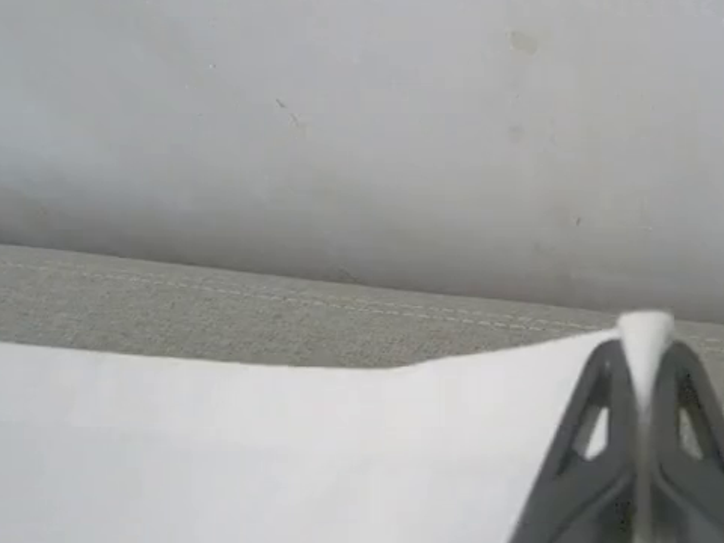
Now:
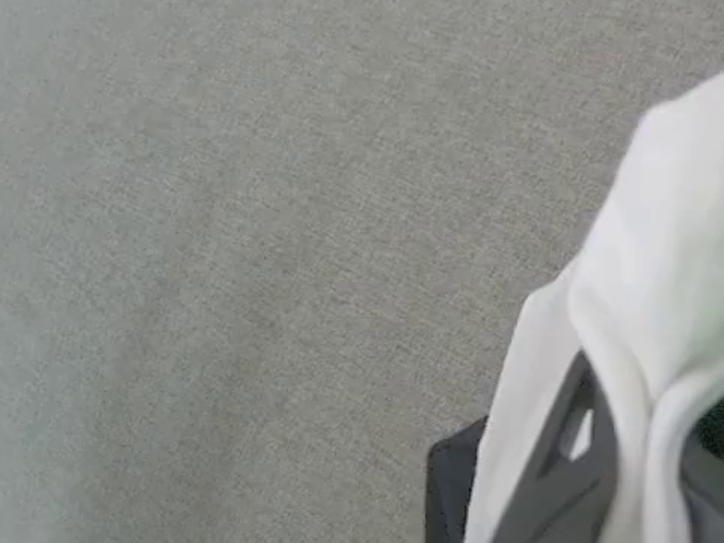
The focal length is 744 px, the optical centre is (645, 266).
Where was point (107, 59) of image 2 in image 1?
out of view
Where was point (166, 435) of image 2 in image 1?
out of view
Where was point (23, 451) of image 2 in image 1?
out of view
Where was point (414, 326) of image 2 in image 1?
out of view
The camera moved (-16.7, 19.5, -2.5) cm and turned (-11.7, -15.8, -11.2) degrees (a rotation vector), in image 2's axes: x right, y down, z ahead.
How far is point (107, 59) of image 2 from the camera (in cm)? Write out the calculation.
Same point in image 1: out of view, so can't triangulate
Depth ≈ 36.4 cm
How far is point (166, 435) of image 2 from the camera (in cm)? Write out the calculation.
Same point in image 1: out of view, so can't triangulate
Depth ≈ 27.5 cm
